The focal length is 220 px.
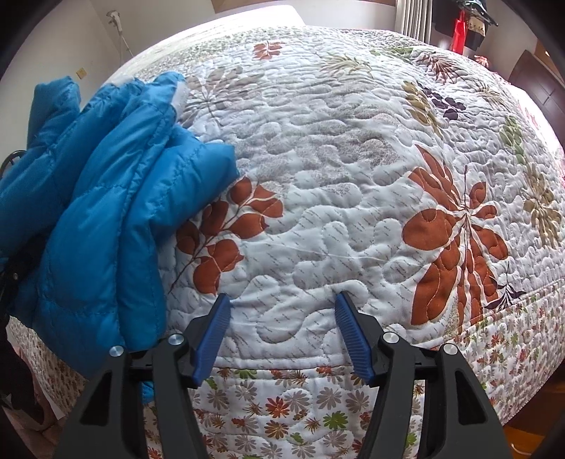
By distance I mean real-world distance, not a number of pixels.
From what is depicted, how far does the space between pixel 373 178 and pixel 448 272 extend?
3.28 inches

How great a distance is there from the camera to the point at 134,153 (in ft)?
0.314

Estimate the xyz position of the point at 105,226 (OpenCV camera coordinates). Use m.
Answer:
(-0.085, -0.007, 0.078)

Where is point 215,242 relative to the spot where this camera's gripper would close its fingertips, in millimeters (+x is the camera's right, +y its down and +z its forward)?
(-44, -36, 6)

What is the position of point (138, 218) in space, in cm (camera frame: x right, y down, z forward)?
(-7.1, -1.1, 8.9)

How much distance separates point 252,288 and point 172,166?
8.4 centimetres

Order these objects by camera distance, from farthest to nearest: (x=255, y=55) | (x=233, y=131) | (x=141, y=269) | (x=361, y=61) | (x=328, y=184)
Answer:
(x=255, y=55) → (x=361, y=61) → (x=233, y=131) → (x=328, y=184) → (x=141, y=269)

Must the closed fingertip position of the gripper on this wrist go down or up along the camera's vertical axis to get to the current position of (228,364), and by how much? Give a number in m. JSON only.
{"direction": "down", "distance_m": 0.035}

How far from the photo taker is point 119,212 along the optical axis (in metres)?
0.084

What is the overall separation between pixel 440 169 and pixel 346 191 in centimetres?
10.8

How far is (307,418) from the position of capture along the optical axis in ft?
0.297

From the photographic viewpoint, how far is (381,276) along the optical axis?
0.370 ft

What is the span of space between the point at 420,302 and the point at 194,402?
15.2 cm

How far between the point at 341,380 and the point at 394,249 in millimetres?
81

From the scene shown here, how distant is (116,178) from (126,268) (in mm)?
49

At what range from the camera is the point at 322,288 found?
11.6 centimetres

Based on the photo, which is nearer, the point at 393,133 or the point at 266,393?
the point at 266,393

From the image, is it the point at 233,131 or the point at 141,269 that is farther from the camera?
the point at 233,131

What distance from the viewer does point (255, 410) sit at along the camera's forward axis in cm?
9.6

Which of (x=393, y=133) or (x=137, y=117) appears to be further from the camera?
(x=393, y=133)

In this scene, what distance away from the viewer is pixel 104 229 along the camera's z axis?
0.078 m

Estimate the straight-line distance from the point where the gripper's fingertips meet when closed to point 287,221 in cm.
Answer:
4.9

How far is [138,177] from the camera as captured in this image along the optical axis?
0.096 meters

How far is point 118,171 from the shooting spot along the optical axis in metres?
0.089

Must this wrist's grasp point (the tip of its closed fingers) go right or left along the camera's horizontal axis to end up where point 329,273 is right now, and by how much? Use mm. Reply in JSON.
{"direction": "right", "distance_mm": 25}

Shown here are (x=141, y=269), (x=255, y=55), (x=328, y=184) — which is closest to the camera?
(x=141, y=269)

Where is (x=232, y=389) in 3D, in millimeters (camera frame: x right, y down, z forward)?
(-29, 87, 103)
